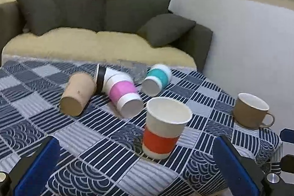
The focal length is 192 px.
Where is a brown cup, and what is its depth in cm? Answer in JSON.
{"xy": [77, 94], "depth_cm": 37.3}
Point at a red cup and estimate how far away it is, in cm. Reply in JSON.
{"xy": [163, 128], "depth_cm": 27.4}
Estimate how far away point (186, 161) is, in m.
0.311
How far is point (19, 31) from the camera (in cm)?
96.7
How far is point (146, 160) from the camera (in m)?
0.305
